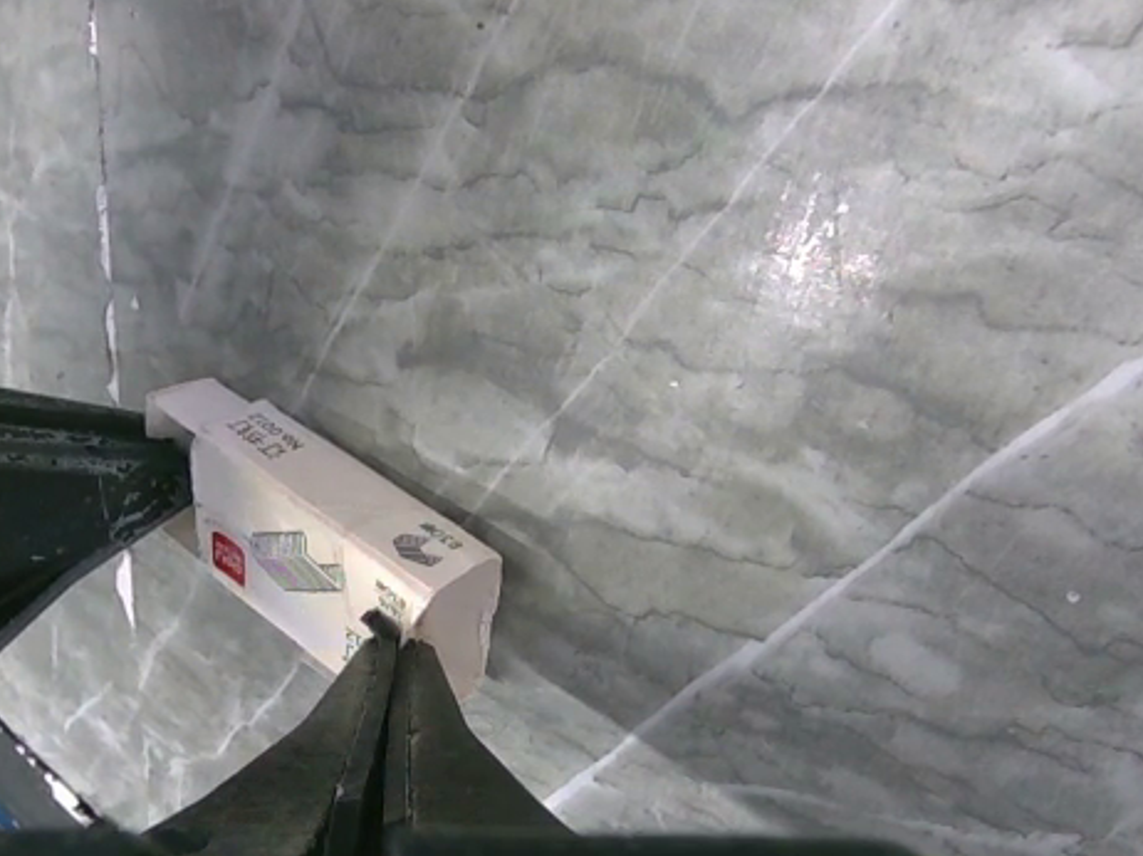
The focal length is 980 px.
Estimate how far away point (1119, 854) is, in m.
0.108
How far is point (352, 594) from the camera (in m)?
0.147
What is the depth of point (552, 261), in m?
0.122
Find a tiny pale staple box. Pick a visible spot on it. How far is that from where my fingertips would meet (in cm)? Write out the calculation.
Where the fingertips would meet: pixel (399, 662), depth: about 14.9 cm
Tiny pale staple box: pixel (308, 535), depth: about 14.8 cm
Forward = object depth - fingertip depth = 14.8 - 14.9 = -0.1 cm
Right of the fingertips: about -1.4 cm
Down from the fingertips: about -1.9 cm
Total distance = sqrt(forward^2 + right^2 + down^2) = sqrt((-0.1)^2 + (-1.4)^2 + (-1.9)^2) = 2.4 cm
